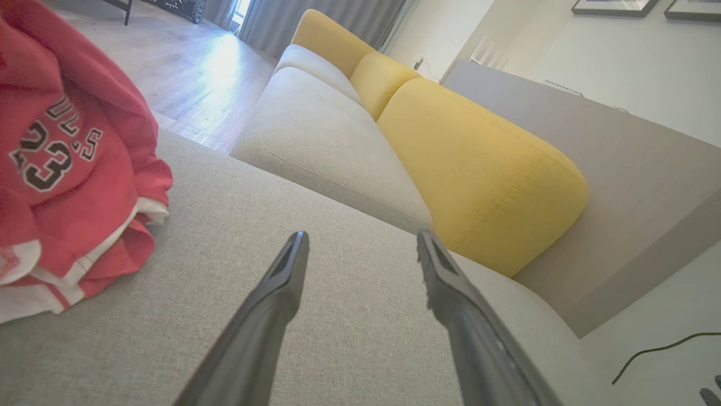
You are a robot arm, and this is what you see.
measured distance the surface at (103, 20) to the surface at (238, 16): 1.930 m
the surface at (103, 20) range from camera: 1.462 m
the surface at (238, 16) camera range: 3.019 m
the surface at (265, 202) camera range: 0.365 m
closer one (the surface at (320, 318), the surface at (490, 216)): The surface at (320, 318)
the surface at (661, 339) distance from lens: 0.676 m
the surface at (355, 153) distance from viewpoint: 0.782 m
